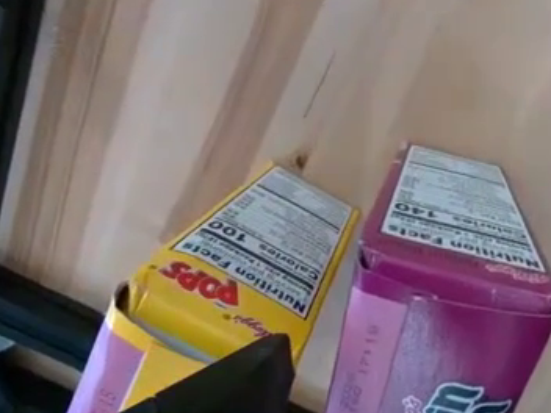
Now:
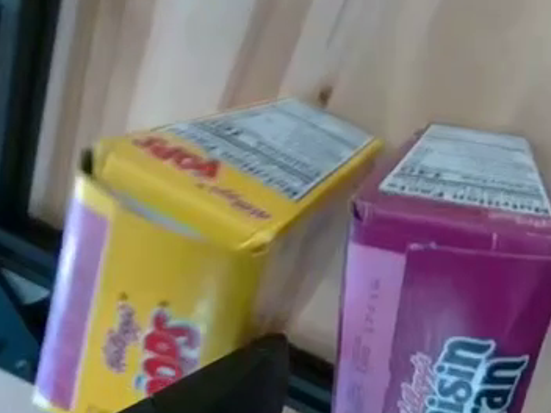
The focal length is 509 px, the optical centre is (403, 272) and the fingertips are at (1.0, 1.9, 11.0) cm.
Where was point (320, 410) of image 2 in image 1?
out of view
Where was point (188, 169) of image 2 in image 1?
[213, 298]
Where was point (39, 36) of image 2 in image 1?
[9, 93]
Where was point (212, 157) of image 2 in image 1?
[228, 278]
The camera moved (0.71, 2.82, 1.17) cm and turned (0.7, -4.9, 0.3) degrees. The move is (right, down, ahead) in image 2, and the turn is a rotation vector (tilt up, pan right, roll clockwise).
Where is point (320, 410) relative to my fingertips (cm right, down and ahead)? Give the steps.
Same point in image 1: out of view, so can't triangulate
Depth by eye ≈ 25.5 cm
Right of the camera = (x − centre x) × depth ÷ focal length = (320 − 403) × 25.5 ÷ 509 = -4.2 cm
Down from the camera = (y − centre y) × depth ÷ focal length = (410 − 272) × 25.5 ÷ 509 = 6.9 cm
From the fingertips = (right, down, depth) − fingertips = (-4.2, 6.9, 25.5) − (1.0, 1.9, 11.0) = (-5.2, 5.0, 14.5) cm
Between the fingers? no
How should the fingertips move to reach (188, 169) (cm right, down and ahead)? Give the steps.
Same point in image 1: (213, 298)
Lens distortion: small
Without the rotation = (213, 298) rotated by (-0.7, 4.9, -0.3) degrees = (261, 304)
Parallax in y = 304 − 169 = 135 px
Pixels from centre = 304 − 272 = 32 px
Depth = (focal length × move down − pixels from centre × move ahead) ÷ parallax = (509 × 2.82 − 32 × 1.17) ÷ 135 = (1435.38 − 37.44) ÷ 135 = 1397.94 ÷ 135 = 10.4 cm
Right of the camera = (x − centre x) × depth ÷ focal length = (188 − 403) × 10.4 ÷ 509 = -4.4 cm
Down from the camera = (y − centre y) × depth ÷ focal length = (169 − 272) × 10.4 ÷ 509 = -2.1 cm
From the fingertips = (right, down, depth) − fingertips = (-4.4, -2.1, 10.4) − (1.0, 1.9, 11.0) = (-5.4, -4.0, -0.6) cm
Between the fingers? no
